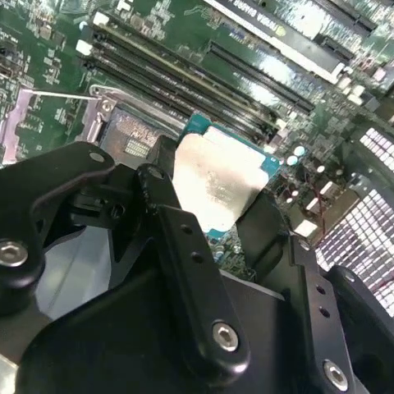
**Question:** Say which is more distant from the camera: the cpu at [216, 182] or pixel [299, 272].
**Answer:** The cpu at [216, 182].

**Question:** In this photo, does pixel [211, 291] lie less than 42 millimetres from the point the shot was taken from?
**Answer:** nope

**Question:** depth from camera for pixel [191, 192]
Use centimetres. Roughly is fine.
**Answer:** 15 centimetres from the camera.

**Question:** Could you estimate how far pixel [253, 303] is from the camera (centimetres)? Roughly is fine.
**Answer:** Approximately 9 centimetres.

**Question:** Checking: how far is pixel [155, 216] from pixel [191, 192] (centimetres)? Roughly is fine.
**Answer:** It comes to 6 centimetres.

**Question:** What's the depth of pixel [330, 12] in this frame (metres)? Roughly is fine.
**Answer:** I'd estimate 0.21 metres.

